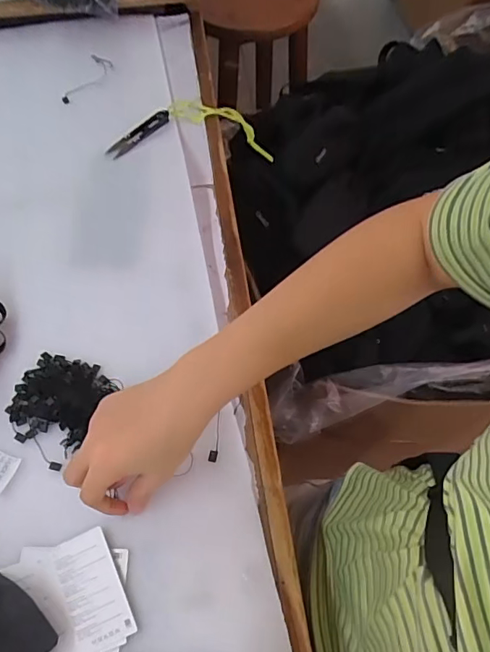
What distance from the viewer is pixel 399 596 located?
326mm

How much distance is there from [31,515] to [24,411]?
0.325 feet

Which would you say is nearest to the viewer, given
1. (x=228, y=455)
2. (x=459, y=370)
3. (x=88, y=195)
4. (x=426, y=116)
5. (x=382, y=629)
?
(x=382, y=629)

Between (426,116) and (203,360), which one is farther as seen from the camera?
(426,116)

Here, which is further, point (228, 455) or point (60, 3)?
point (60, 3)

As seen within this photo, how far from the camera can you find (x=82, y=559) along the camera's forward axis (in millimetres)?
367

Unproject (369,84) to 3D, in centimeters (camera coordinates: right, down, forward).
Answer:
(20.0, -38.2, 94.3)

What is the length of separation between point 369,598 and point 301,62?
3.885 ft

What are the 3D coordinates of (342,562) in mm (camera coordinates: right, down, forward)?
(85, 204, 402)

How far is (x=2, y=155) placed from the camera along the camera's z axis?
65.6 centimetres

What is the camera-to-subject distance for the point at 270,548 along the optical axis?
385 mm

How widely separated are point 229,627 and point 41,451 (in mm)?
224

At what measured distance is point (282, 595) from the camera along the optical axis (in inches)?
14.43

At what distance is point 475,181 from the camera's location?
338 mm

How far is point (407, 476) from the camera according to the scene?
17.45 inches

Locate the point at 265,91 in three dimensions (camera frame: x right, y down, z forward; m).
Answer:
(0.043, -0.537, 1.340)

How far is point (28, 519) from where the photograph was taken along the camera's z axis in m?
0.39

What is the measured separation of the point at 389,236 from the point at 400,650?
290mm

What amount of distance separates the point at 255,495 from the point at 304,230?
1.520 feet

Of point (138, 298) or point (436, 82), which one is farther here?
point (436, 82)

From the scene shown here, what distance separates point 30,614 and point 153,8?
31.24 inches

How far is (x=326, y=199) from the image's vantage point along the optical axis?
82.2cm

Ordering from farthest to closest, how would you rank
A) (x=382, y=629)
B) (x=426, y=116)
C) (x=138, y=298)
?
1. (x=426, y=116)
2. (x=138, y=298)
3. (x=382, y=629)
